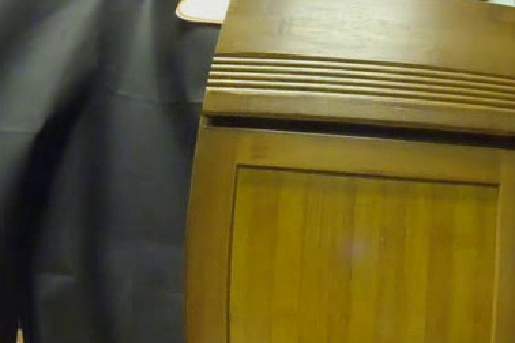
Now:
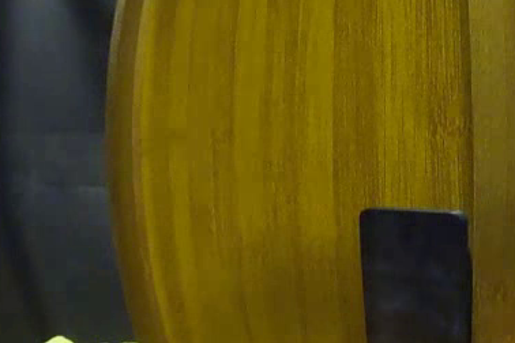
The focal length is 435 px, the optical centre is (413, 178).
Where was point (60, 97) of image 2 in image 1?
[158, 207]
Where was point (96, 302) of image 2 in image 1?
out of view
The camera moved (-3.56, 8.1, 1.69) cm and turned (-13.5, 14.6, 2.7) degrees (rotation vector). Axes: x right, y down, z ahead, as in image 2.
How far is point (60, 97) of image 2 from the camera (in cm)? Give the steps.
Match in image 1: (158, 207)
Lens distortion: too large to triangulate
Estimated depth ≈ 47.9 cm
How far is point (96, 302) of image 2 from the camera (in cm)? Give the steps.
Match in image 1: out of view, so can't triangulate
Estimated depth ≈ 53.2 cm
